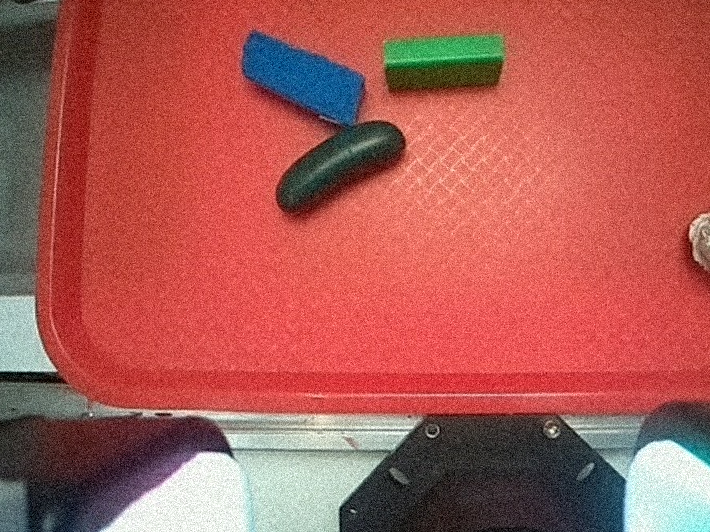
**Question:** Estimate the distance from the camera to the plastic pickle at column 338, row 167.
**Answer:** roughly 26.4 centimetres

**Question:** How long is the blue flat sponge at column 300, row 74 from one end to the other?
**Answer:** roughly 6.7 centimetres

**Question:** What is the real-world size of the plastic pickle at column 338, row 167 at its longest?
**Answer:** roughly 7.0 centimetres

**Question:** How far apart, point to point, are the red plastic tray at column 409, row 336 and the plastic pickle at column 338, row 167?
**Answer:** roughly 9.4 centimetres

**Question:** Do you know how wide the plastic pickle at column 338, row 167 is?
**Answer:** roughly 2.4 centimetres

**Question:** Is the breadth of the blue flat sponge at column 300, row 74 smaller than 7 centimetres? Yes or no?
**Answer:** yes

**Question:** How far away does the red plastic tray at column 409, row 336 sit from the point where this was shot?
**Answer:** roughly 27.9 centimetres

